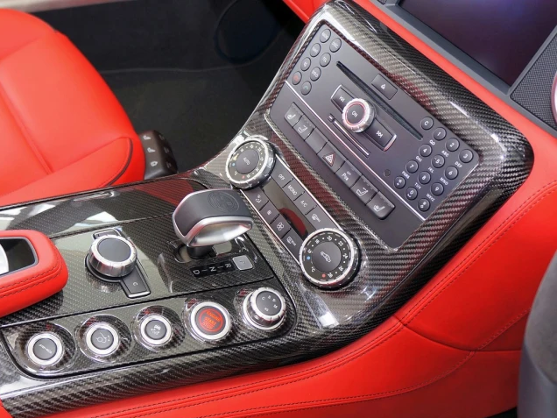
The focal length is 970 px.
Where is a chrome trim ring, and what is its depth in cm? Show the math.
Location: (344, 273)
Opposite edges: (321, 229), (340, 286)
Apparent size = √((340 − 321)² + (286 − 229)²) = 60 px
Real size ≈ 5.0 cm
Distance = focal length × real size ÷ apparent size = 970 × 5.0 ÷ 60 = 80.8 cm
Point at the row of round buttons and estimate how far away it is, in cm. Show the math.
Location: (162, 328)
Opposite edges: (25, 354), (285, 307)
Apparent size = √((285 − 25)² + (354 − 307)²) = 264 px
Real size ≈ 20.8 cm
Distance = focal length × real size ÷ apparent size = 970 × 20.8 ÷ 264 = 76.4 cm
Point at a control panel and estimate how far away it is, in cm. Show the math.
Location: (369, 138)
Opposite edges: (297, 60), (435, 208)
Apparent size = √((435 − 297)² + (208 − 60)²) = 202 px
Real size ≈ 17.2 cm
Distance = focal length × real size ÷ apparent size = 970 × 17.2 ÷ 202 = 82.6 cm
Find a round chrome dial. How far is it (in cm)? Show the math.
Location: (328, 258)
Opposite edges: (310, 234), (347, 282)
Apparent size = √((347 − 310)² + (282 − 234)²) = 61 px
Real size ≈ 5.1 cm
Distance = focal length × real size ÷ apparent size = 970 × 5.1 ÷ 61 = 81.1 cm
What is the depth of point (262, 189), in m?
0.878
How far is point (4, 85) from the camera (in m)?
1.026
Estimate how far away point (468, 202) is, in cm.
75.6
